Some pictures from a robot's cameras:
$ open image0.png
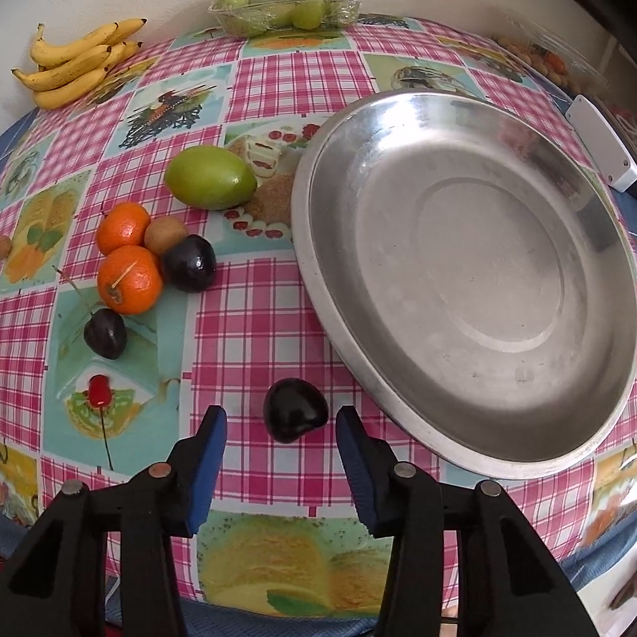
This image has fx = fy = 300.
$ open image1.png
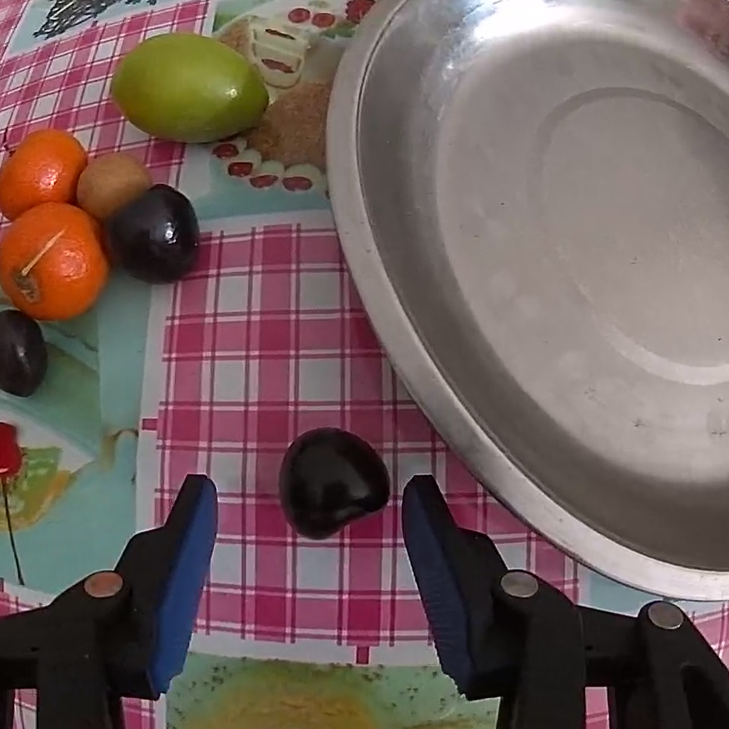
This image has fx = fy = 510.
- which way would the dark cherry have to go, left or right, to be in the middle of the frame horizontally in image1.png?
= right
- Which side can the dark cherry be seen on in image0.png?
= left
